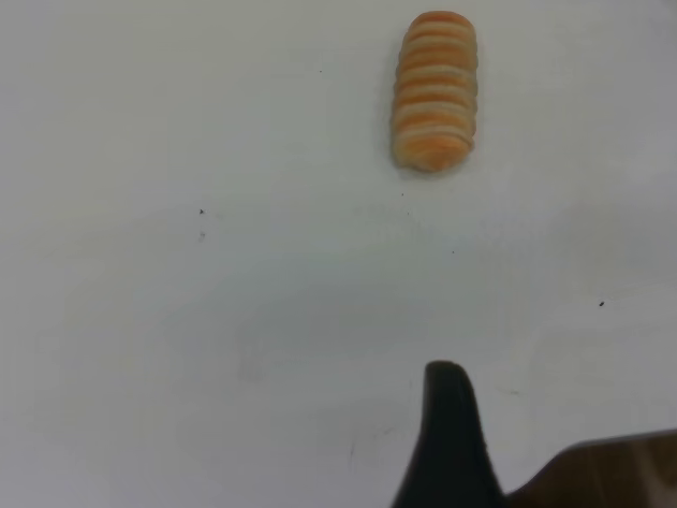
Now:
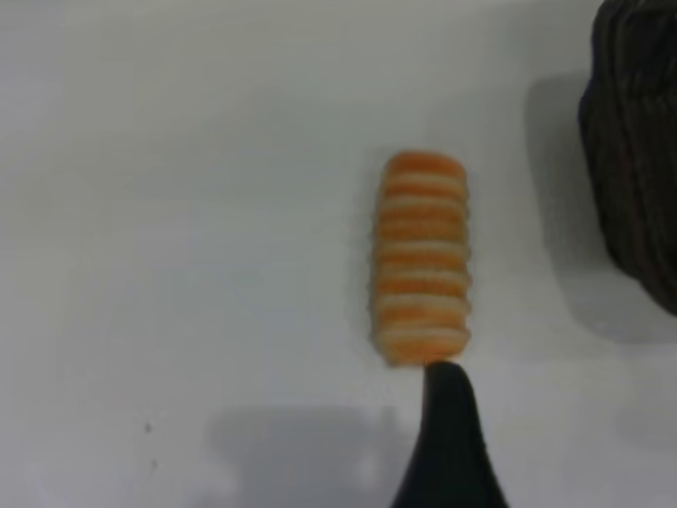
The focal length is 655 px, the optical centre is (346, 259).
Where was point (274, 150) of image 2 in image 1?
[317, 27]
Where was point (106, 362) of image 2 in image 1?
[169, 165]
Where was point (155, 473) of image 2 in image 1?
[201, 243]
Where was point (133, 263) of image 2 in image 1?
[197, 99]
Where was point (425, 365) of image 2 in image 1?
[434, 164]
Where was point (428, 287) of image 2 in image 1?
[438, 97]
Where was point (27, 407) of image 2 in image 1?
[102, 193]
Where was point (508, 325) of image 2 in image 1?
[510, 151]
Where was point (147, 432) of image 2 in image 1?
[198, 214]
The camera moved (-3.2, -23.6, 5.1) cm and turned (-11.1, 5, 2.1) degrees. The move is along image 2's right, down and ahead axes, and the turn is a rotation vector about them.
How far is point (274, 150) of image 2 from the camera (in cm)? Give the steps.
Match in image 1: (317, 27)
Lens distortion: small
Corrected for the turn = (317, 27) rotated by (11.1, -5, -2.1) degrees = (242, -129)
Disparity in y = -129 - 150 = -279 px
Pixels from centre = -129 - 259 = -388 px
Depth = (focal length × move down - pixels from centre × move ahead) / disparity = (655 × (-23.6) - (-388) × 5.1) / (-279) = (-15458 - (-1978.8)) / (-279) = -13479.2 / (-279) = 48.3 cm
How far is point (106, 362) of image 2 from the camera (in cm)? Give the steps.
Match in image 1: (169, 165)
Lens distortion: small
Corrected for the turn = (169, 165) rotated by (11.1, -5, -2.1) degrees = (89, 33)
Disparity in y = 33 - 362 = -329 px
Pixels from centre = 33 - 259 = -226 px
Depth = (focal length × move down - pixels from centre × move ahead) / disparity = (655 × (-23.6) - (-226) × 5.1) / (-329) = (-15458 - (-1152.6)) / (-329) = -14305.4 / (-329) = 43.5 cm
